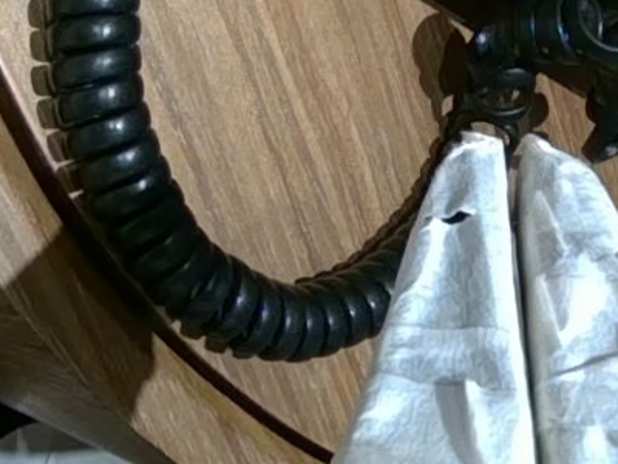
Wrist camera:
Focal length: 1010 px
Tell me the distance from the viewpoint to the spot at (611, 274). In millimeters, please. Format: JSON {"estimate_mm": 99}
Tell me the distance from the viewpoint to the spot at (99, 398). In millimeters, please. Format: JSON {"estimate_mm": 192}
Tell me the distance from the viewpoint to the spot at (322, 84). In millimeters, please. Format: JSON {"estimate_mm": 219}
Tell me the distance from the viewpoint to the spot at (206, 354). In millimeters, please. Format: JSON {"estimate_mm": 200}
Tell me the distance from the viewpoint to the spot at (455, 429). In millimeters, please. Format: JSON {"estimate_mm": 82}
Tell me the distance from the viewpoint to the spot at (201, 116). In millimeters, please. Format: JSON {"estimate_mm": 202}
